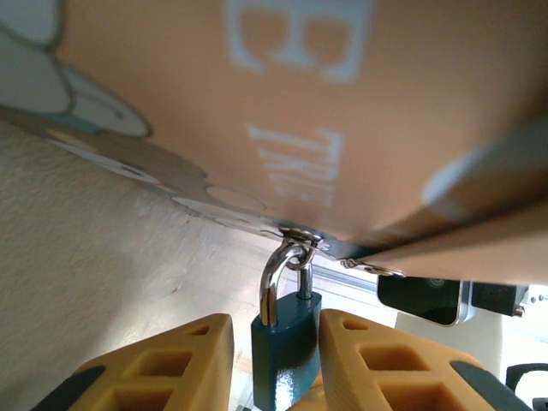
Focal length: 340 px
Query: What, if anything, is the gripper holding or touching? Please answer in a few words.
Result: A dark padlock
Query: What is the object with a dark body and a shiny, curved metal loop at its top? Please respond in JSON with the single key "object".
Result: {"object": "padlock"}
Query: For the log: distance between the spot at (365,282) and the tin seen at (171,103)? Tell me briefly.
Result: That's roughly 0.680 m.
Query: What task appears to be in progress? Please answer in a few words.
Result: Handling a padlock on a box's latch
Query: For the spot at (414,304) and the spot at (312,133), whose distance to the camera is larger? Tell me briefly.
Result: The more distant is the spot at (414,304).
